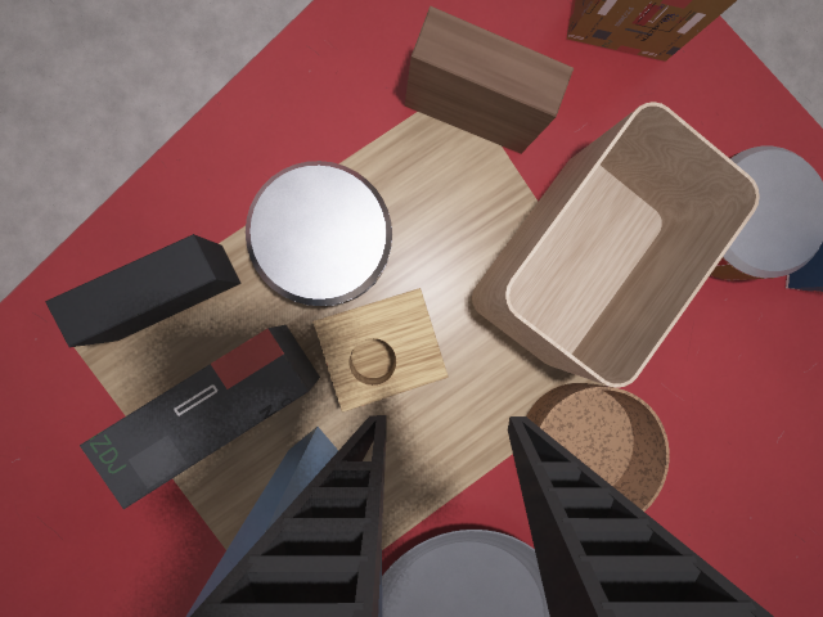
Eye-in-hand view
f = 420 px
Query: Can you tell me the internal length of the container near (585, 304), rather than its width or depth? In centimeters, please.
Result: 13.1
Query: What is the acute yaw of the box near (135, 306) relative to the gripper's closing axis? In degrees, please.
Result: 27
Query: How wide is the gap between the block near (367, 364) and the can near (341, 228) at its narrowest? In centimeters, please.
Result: 0.5
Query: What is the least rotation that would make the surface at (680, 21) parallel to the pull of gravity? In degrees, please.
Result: 0
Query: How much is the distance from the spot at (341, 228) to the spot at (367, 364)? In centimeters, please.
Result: 9.0
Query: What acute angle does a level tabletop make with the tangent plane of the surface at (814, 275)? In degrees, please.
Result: 90
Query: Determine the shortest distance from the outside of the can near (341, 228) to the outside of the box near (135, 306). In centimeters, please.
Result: 1.8
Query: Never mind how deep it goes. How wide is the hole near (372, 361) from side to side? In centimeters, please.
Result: 2.8
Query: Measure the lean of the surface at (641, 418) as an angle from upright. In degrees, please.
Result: 6
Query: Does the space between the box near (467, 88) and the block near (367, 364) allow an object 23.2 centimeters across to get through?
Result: No
